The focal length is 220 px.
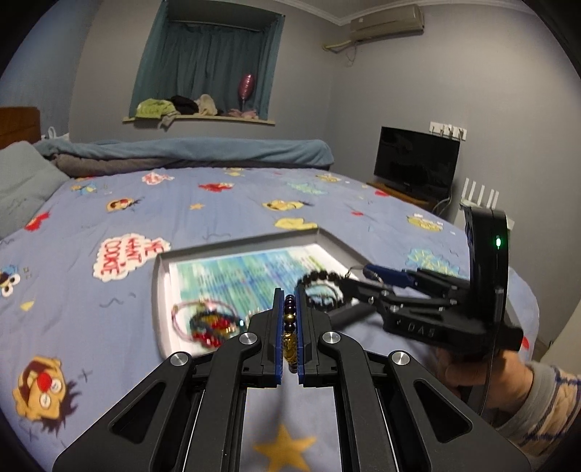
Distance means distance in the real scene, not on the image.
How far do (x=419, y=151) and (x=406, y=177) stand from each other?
0.233 metres

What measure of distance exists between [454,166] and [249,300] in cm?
152.7

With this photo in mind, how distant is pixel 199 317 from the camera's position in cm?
23.1

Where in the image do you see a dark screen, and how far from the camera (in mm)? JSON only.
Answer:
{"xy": [415, 159], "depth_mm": 1387}

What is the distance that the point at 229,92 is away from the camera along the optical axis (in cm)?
234.3

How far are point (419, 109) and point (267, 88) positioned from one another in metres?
1.569

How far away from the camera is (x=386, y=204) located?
796 mm

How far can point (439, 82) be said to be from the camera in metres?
1.160

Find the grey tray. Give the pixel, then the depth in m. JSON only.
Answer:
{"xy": [238, 244], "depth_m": 0.355}

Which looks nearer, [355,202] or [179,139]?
[355,202]

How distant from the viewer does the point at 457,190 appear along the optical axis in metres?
1.224

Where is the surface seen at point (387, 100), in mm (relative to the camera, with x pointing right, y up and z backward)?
(905, 1316, -1661)

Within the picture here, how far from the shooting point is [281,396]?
16.5cm

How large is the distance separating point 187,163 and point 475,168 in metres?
1.802

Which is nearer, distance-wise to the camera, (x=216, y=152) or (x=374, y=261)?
(x=374, y=261)

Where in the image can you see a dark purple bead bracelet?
(289, 308)

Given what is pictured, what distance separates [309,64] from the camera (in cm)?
202.7

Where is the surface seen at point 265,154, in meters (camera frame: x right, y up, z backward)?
(-0.143, 0.477, -1.174)

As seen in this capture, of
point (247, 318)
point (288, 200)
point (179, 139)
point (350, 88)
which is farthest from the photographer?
point (350, 88)

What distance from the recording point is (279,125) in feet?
7.473
